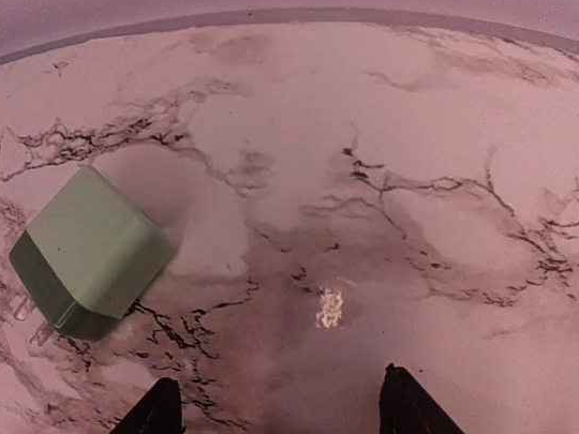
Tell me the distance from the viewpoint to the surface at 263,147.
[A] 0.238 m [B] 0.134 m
[B] 0.134 m
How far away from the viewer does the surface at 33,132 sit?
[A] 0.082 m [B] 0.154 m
[B] 0.154 m
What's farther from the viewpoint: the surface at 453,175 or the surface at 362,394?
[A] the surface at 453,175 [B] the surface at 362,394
[A] the surface at 453,175
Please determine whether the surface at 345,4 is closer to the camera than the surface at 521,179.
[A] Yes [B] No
[B] No
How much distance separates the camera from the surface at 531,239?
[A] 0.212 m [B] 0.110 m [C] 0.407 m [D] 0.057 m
[B] 0.110 m
